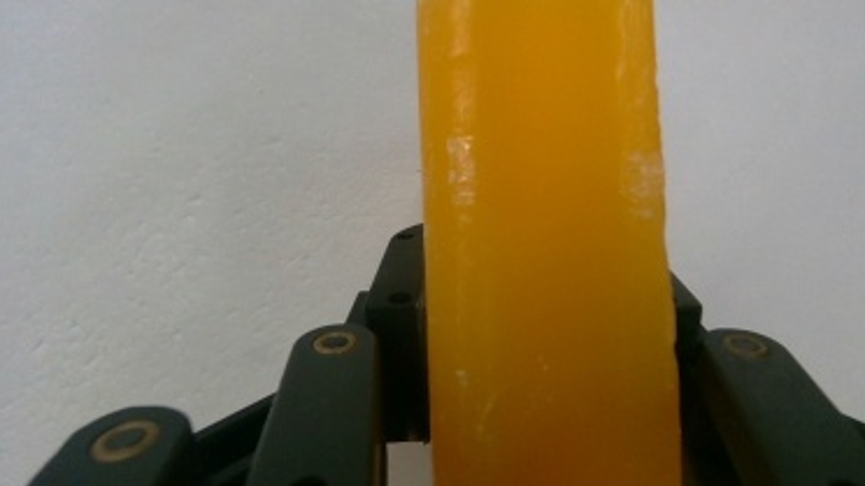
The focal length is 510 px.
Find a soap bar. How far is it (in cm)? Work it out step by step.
Position in the image: (556, 436)
Endpoints: (425, 282), (667, 273)
Size in the image = sqrt((667 - 425)**2 + (282 - 273)**2) = 242 px
True size ~ 3.6 cm
Depth = focal length * true size / size in the image = 510 * 3.6 / 242 = 7.6 cm
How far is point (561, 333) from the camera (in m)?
0.072
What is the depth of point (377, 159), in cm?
12.7
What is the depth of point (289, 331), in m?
0.123
